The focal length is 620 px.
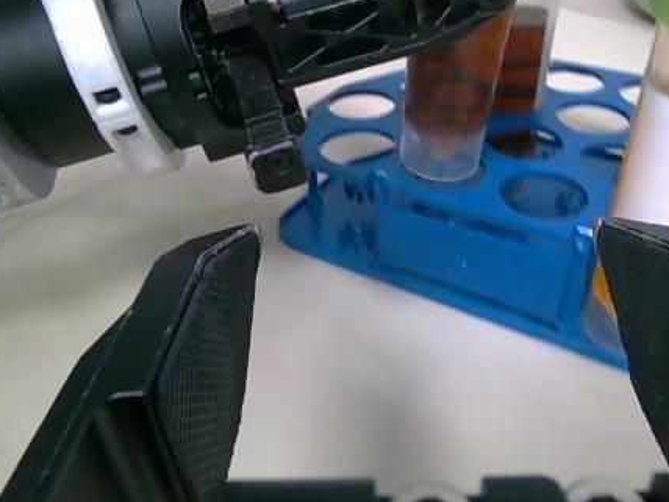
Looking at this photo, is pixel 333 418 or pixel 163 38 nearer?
pixel 163 38

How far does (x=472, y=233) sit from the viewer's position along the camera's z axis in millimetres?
195

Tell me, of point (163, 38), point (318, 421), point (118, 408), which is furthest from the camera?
point (318, 421)

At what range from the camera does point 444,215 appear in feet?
0.660

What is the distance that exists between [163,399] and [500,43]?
6.00 inches

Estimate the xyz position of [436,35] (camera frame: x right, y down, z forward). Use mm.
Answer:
(25, -51, 145)

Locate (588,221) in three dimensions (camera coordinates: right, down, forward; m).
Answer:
(0.076, -0.009, 0.179)

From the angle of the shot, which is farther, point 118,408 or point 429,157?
point 429,157

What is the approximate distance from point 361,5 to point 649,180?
90 mm

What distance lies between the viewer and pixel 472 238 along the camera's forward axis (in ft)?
0.643

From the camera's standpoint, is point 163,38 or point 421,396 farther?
point 421,396

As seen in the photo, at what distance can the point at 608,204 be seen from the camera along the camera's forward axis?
0.185 m

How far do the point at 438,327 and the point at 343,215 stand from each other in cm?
5.9

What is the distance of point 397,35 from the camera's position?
14.2 cm

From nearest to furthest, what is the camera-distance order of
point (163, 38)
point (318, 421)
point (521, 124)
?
1. point (163, 38)
2. point (318, 421)
3. point (521, 124)

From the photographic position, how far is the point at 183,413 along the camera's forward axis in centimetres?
6.9

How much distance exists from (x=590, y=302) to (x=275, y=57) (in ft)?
0.391

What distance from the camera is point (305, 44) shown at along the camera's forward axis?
13.8 cm

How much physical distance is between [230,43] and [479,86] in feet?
0.265

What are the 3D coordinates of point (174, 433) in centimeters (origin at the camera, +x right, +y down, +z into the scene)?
(-1.7, 1.9, 6.6)

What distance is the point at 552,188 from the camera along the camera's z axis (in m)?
0.204

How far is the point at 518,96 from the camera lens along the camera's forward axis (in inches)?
9.25

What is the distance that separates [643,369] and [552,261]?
10.1 centimetres
